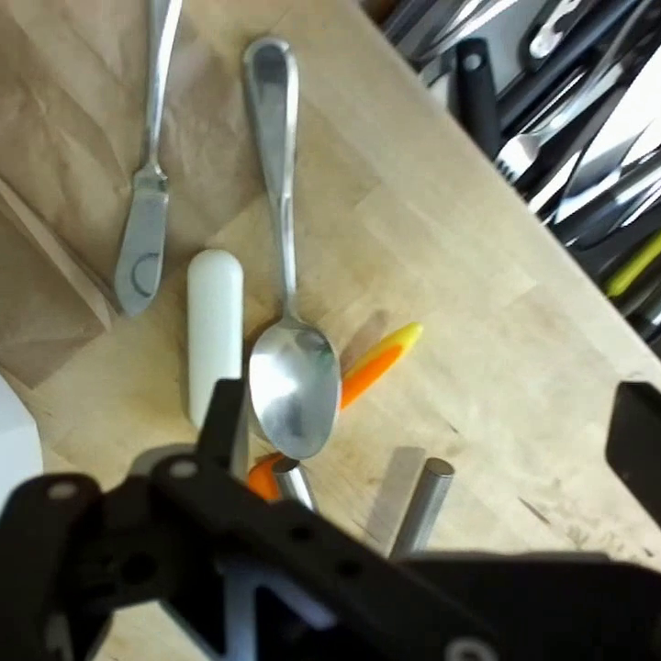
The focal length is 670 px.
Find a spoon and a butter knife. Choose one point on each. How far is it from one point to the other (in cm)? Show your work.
Spoon: pixel (295, 373), depth ≈ 39.1 cm
Butter knife: pixel (140, 260), depth ≈ 36.1 cm
Difference across the image ≈ 10.4 cm
Depth difference = 39.1 − 36.1 = 3.0 cm
Distance = √(difference across the image² + depth difference²) = √(10.4² + 3.0²) = 10.8 cm
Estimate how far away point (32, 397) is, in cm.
40.4
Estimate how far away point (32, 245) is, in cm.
36.5
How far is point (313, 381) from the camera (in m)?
0.392
